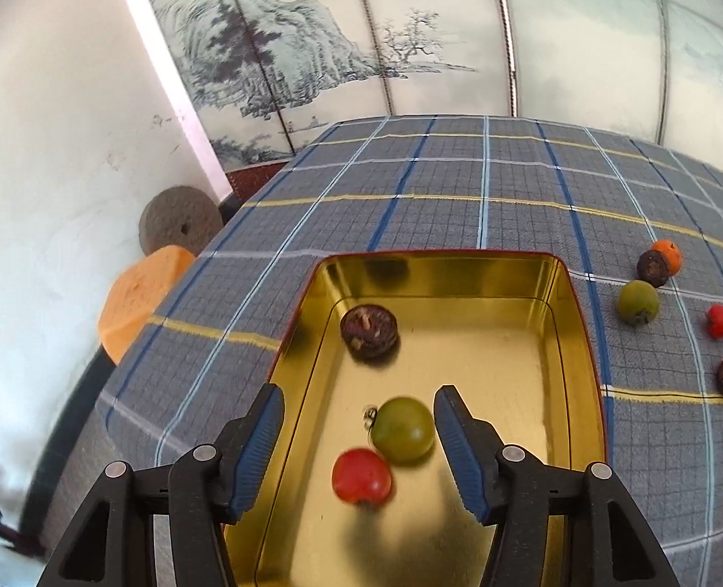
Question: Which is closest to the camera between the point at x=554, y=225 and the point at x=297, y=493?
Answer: point at x=297, y=493

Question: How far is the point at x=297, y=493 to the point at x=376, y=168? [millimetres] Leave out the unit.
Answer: 400

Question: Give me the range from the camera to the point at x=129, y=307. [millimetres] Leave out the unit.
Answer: 637

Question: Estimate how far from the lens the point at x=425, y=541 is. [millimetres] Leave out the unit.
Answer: 131

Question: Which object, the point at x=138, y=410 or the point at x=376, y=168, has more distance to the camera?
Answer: point at x=376, y=168

